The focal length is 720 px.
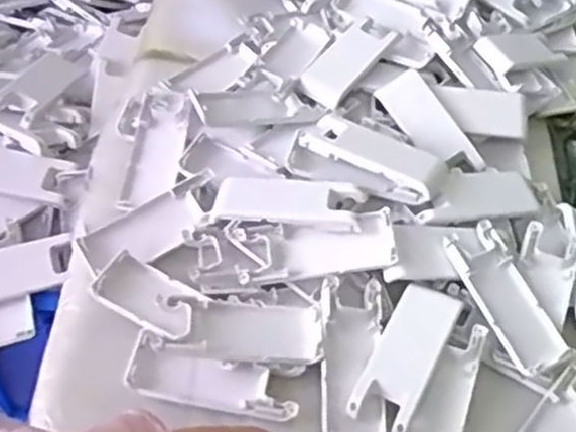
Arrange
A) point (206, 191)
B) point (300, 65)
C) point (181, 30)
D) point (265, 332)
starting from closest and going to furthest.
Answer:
point (265, 332) → point (206, 191) → point (300, 65) → point (181, 30)

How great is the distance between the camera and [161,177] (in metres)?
0.53

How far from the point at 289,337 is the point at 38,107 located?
294 millimetres

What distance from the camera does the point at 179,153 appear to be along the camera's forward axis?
0.54 meters

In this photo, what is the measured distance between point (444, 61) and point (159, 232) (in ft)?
0.89

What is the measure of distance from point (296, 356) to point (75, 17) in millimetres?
514

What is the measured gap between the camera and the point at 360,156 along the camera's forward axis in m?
0.52

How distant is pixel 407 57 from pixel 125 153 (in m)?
0.25

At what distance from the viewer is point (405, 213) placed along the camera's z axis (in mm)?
512

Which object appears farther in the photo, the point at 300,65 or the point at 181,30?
the point at 181,30

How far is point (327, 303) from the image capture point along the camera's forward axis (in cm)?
47.4

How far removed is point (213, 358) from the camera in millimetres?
450

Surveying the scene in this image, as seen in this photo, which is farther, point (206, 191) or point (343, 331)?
point (206, 191)

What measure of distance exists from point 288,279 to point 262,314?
0.094 feet

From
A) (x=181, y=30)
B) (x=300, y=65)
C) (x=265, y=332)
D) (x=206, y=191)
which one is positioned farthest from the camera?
(x=181, y=30)

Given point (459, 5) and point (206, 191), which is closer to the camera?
point (206, 191)

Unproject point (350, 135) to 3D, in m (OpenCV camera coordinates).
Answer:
(0.047, -0.059, 0.530)

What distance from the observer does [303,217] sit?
1.598 ft

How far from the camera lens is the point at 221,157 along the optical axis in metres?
0.54

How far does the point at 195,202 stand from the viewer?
1.698ft

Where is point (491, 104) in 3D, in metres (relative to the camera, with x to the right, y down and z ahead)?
(0.163, -0.089, 0.570)

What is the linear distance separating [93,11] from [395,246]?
1.626 feet

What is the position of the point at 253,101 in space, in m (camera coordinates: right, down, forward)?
(-0.027, -0.090, 0.563)
